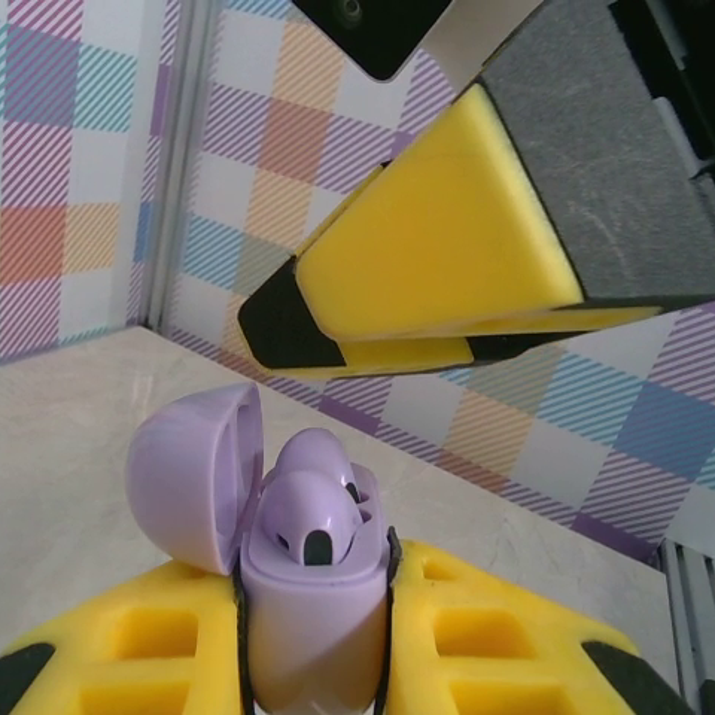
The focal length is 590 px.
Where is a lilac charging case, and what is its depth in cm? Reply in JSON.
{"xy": [306, 525], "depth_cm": 7.2}
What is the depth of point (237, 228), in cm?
81.4
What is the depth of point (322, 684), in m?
0.07
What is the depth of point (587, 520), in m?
0.69
